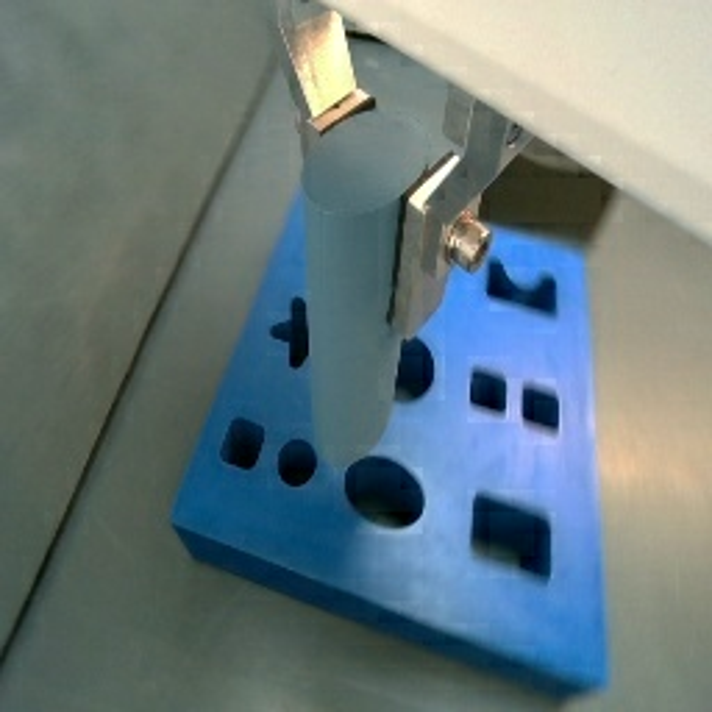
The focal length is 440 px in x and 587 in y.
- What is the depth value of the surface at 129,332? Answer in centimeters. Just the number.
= 33.3
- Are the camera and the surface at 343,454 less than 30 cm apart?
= yes
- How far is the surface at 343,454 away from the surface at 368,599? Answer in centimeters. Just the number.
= 7.6
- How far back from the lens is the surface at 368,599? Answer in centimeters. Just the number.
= 22.1
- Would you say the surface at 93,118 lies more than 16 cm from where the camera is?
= yes
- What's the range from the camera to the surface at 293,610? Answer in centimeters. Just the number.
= 26.4
